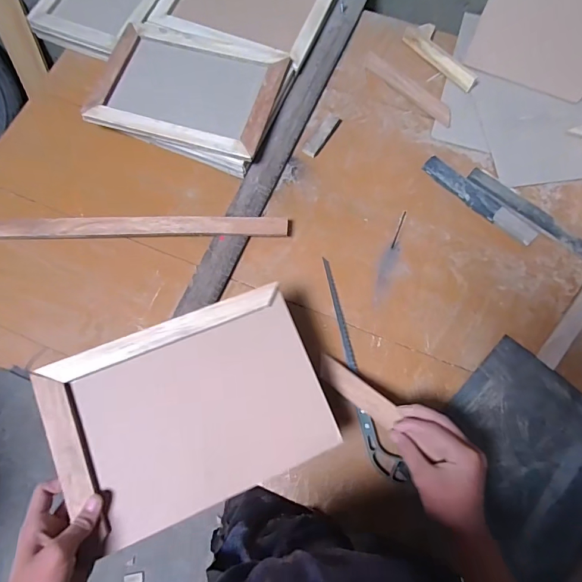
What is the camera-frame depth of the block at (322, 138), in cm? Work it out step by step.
Opposite edges: (336, 115), (306, 155)
Physical size parallel to the image plane ≈ 8.4 cm
Size in the image = √((336 − 306)² + (155 − 115)²) = 50 px
Focal length ≈ 400 px
Distance = focal length × physical size / size in the image = 400 × 8.4 / 50 = 67.2 cm
